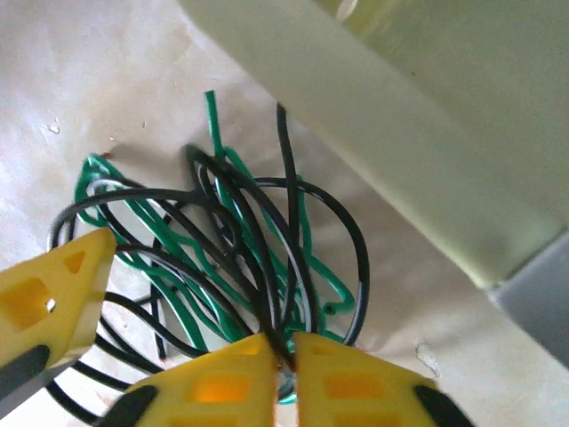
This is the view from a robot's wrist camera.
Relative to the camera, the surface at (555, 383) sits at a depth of 10.9 cm.
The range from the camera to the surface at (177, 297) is 13.6 cm.
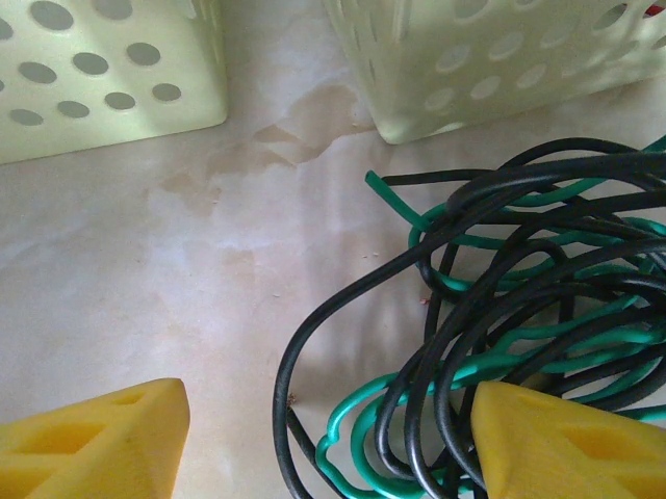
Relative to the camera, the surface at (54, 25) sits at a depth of 9.8 cm.
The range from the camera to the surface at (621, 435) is 6.8 cm.
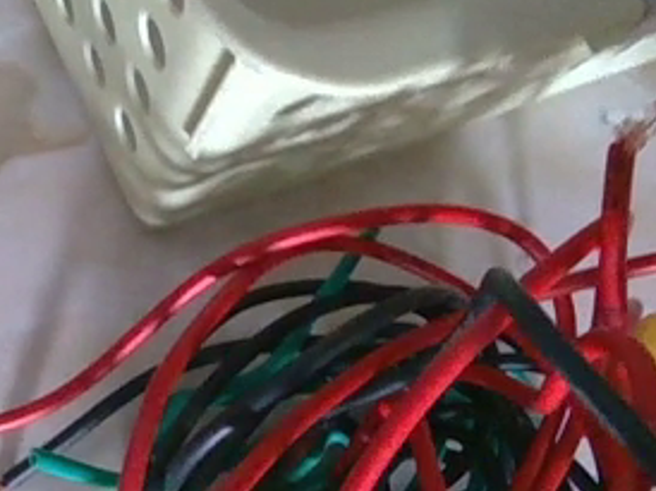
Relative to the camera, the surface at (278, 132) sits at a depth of 15.2 cm.
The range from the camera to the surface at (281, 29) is 11.8 cm.
